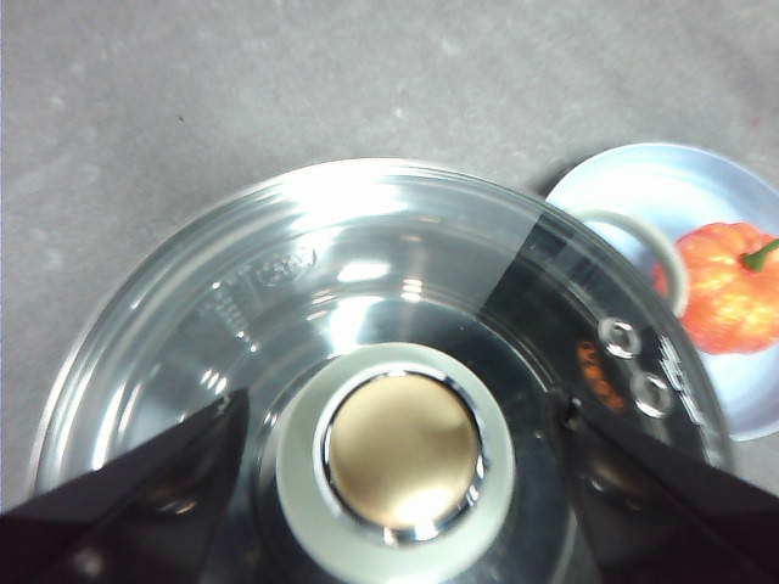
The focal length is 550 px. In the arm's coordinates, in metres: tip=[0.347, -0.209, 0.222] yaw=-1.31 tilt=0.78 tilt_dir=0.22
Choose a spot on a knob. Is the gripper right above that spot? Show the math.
Knob: pixel (402, 456)
Going straight down, the gripper lands at: (397, 414)
Error right in the picture ~ 0.001 m
Error up in the picture ~ -0.011 m
Picture right, in the arm's axes = (cos(yaw), sin(yaw)) = (cos(-1.31), sin(-1.31)) = (0.258, -0.966)
Picture up, in the arm's axes = (-sin(yaw), cos(yaw)) = (0.966, 0.258)
Move = error right * picture right + error up * picture up = 0.001 * (0.258, -0.966) + (-0.011) * (0.966, 0.258) = (-0.010, -0.004) m
Goal = tip + move = (0.347, -0.209) + (-0.010, -0.004) = (0.337, -0.213) m
Length of the move = sqrt((-0.010)**2 + (-0.004)**2) = 0.011 m
Lined up (within 0.02 m)? 0.011 < 0.02, so yes
